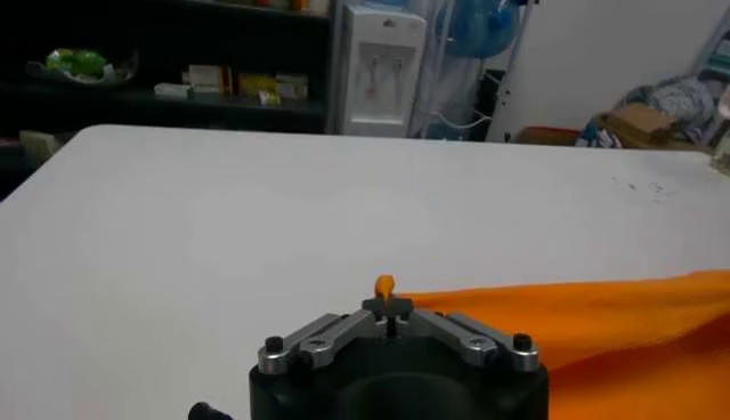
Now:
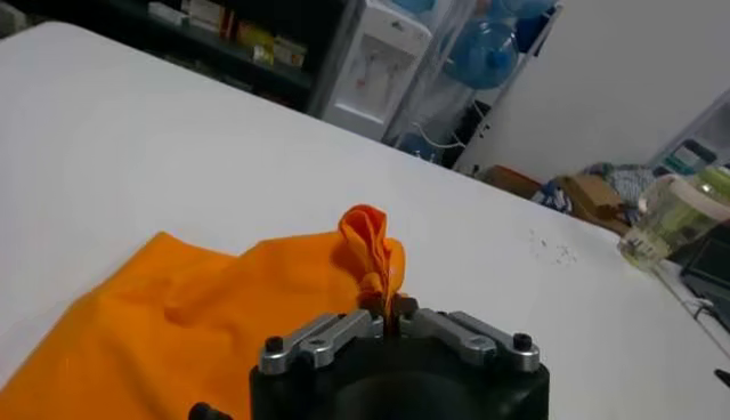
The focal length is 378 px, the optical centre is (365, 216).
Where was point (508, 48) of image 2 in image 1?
[506, 5]
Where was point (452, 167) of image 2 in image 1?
[484, 140]
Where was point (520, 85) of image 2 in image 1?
[526, 39]
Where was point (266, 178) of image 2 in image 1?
[332, 209]
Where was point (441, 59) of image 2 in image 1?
[442, 41]
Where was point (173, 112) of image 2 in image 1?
[221, 173]
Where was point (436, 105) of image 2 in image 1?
[447, 88]
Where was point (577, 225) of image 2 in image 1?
[655, 156]
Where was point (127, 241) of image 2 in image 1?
[228, 315]
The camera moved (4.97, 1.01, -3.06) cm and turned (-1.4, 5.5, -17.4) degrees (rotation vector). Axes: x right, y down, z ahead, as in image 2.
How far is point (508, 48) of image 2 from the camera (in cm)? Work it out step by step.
In image 1: (506, 5)
Lens distortion: small
Corrected for the turn = (506, 5) rotated by (1.4, -5.5, 17.4) degrees = (524, 47)
Parallax in x = 524 - 508 = 16 px
Pixels from centre = 524 - 365 = 159 px
Depth = (focal length * move right - pixels from centre * move ahead) / parallax = (378 * 4.97 - 159 * (-3.06)) / 16 = (1878.66 - (-486.54)) / 16 = 2365.2 / 16 = 147.8 cm
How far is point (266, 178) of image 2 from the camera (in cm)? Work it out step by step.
In image 1: (332, 209)
Lens distortion: small
Corrected for the turn = (332, 209) rotated by (1.4, -5.5, 17.4) degrees = (301, 185)
Parallax in x = 301 - 266 = 35 px
Pixels from centre = 301 - 365 = -64 px
Depth = (focal length * move right - pixels from centre * move ahead) / parallax = (378 * 4.97 - (-64) * (-3.06)) / 35 = (1878.66 - 195.84) / 35 = 1682.82 / 35 = 48.1 cm
